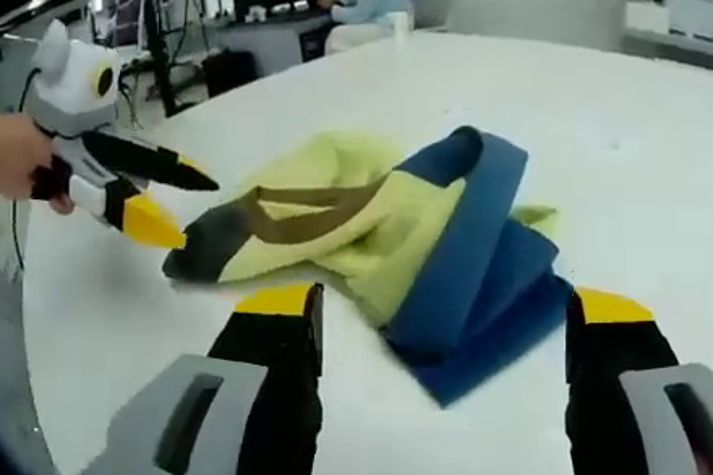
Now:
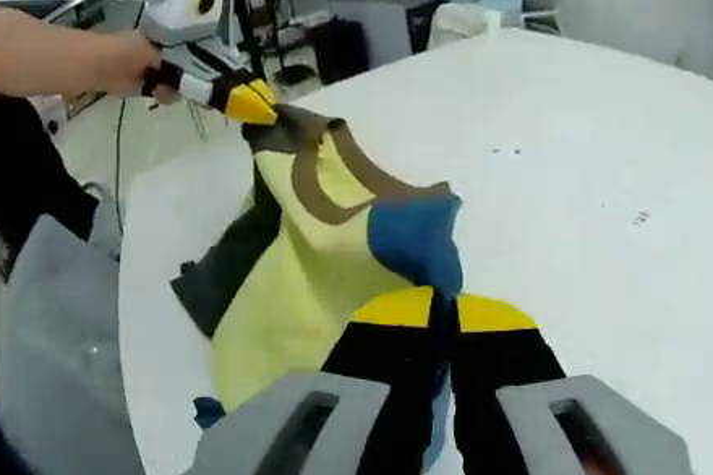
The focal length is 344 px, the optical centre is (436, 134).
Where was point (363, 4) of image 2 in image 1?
[256, 32]
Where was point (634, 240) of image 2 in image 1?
[618, 160]
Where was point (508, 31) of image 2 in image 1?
[418, 33]
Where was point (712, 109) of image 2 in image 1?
[633, 71]
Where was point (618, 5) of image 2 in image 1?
[508, 17]
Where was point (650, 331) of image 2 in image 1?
[679, 224]
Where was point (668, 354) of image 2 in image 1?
[706, 237]
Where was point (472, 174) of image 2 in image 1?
[429, 132]
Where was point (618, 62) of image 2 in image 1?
[531, 46]
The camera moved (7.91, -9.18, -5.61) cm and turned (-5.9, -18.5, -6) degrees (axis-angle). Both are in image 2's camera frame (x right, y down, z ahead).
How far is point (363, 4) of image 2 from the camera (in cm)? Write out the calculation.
In image 1: (256, 32)
Lens distortion: too large to triangulate
Depth by eye ≈ 245.5 cm
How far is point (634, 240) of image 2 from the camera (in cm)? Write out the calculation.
In image 1: (618, 160)
Lens distortion: too large to triangulate
Depth by eye ≈ 31.6 cm
